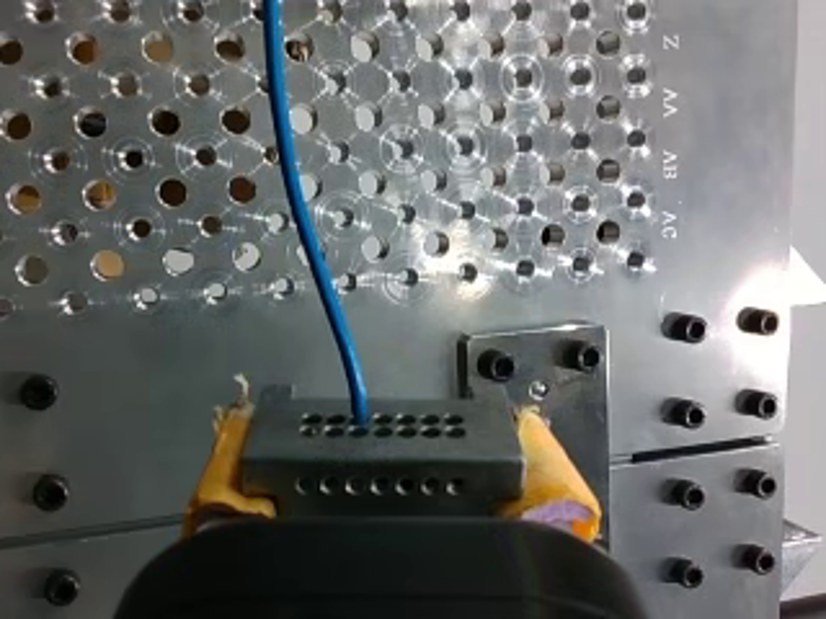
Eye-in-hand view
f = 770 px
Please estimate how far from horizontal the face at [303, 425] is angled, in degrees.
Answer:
73 deg
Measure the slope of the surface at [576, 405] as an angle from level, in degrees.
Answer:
3 deg
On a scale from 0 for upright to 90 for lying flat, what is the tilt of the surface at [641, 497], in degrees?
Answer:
90 deg
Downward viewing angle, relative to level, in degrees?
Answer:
72 deg
